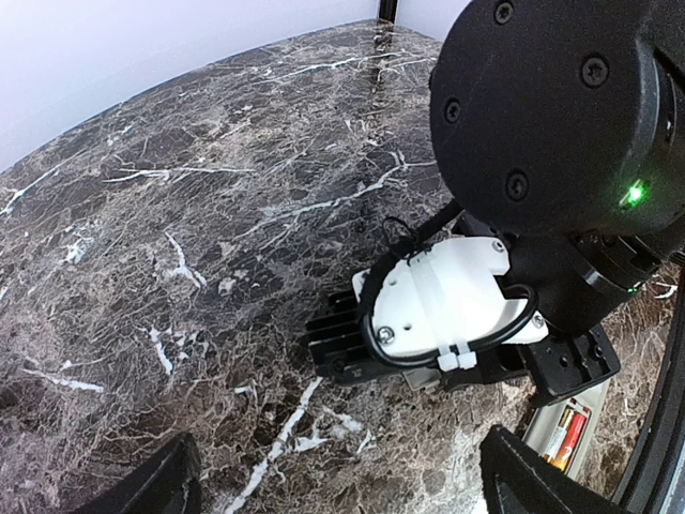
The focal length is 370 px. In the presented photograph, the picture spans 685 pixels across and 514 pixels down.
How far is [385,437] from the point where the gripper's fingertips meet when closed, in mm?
135

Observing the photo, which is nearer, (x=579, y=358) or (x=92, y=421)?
(x=579, y=358)

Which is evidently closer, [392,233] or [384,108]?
[392,233]

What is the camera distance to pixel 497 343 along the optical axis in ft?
0.41

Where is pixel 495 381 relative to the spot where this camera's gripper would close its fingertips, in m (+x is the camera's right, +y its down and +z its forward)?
(0.072, 0.003, 0.059)

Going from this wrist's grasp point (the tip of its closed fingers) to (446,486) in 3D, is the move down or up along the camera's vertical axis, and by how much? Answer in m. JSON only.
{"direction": "down", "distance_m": 0.088}

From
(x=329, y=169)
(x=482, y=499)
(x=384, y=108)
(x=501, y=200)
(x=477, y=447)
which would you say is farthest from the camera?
(x=384, y=108)

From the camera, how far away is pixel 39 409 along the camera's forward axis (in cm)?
19.5

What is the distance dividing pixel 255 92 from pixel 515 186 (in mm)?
452

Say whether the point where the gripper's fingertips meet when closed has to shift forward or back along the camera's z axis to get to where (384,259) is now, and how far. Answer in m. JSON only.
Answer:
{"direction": "forward", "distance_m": 0.052}

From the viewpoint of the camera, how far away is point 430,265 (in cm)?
13.6

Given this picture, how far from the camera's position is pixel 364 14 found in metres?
0.70

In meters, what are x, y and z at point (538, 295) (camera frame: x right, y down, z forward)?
(0.084, 0.015, 0.134)

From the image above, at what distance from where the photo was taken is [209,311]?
0.26 metres

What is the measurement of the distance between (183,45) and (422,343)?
57.7cm

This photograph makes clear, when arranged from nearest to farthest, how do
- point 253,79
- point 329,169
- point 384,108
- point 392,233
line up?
1. point 392,233
2. point 329,169
3. point 384,108
4. point 253,79

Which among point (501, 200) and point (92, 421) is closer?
point (501, 200)

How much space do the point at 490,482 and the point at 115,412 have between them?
0.23 meters

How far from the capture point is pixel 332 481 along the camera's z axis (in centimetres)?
19.3

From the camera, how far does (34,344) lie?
225 mm

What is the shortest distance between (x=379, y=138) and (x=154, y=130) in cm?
26.9

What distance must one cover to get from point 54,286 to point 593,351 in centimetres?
38.7

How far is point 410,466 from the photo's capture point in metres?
0.20

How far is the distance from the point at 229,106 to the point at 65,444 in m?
0.40

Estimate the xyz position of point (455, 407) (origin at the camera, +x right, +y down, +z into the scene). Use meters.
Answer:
(0.081, 0.100, 0.223)

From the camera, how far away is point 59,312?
24.4 centimetres

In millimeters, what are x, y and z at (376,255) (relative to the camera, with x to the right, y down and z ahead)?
(34, -2, 294)
